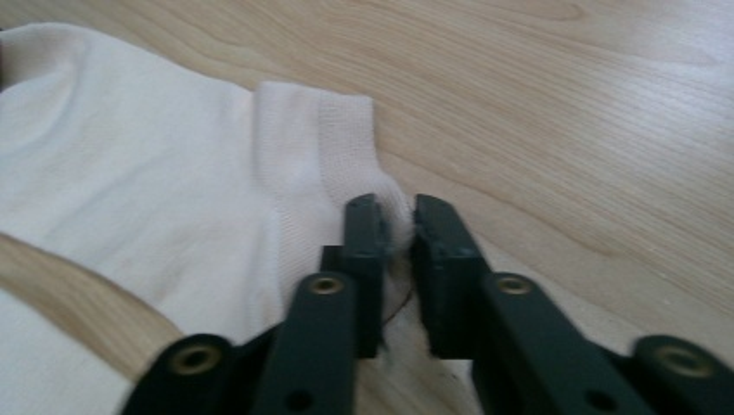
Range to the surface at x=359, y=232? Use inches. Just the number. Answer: 3
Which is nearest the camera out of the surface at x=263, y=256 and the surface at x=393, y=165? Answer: surface at x=263, y=256
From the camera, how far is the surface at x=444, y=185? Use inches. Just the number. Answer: 5
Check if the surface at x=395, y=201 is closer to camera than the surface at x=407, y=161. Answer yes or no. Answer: Yes
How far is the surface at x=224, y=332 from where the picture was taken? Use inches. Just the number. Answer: 3
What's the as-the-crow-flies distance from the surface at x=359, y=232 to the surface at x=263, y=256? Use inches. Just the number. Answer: 1
